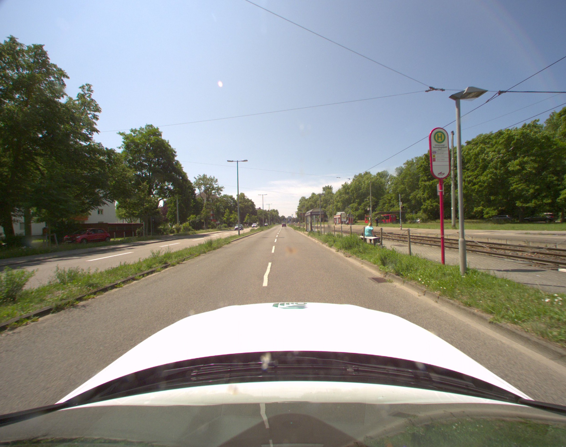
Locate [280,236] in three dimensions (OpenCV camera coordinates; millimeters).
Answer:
(-678, 1544, 23087)

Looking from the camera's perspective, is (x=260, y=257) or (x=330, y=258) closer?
(x=330, y=258)

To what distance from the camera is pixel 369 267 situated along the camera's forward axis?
7.07 m

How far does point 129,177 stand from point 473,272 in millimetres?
30096

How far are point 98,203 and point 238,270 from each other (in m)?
24.8

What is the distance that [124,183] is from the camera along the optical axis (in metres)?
24.7

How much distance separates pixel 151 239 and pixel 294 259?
74.7 feet

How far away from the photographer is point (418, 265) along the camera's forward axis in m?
5.53

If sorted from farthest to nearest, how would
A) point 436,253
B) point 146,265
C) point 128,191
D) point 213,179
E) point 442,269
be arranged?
point 213,179 → point 128,191 → point 436,253 → point 146,265 → point 442,269

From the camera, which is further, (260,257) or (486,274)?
(260,257)

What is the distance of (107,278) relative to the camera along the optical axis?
550 cm

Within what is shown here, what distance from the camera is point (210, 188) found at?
60737 mm

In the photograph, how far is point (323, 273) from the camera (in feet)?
21.1

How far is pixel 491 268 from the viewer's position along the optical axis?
532 centimetres

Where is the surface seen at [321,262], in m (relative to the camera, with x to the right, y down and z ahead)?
(1.30, 1.53, 8.08)

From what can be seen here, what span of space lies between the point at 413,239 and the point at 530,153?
27986mm

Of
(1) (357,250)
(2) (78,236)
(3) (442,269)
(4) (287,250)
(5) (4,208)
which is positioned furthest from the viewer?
(2) (78,236)

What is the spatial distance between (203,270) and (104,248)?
13508mm

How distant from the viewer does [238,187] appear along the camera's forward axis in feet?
79.4

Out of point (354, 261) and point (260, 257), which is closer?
point (354, 261)

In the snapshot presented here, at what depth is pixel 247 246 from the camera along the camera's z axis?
45.1ft

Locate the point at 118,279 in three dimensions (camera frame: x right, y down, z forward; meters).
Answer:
(-4.31, 1.46, 5.42)

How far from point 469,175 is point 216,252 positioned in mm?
40307
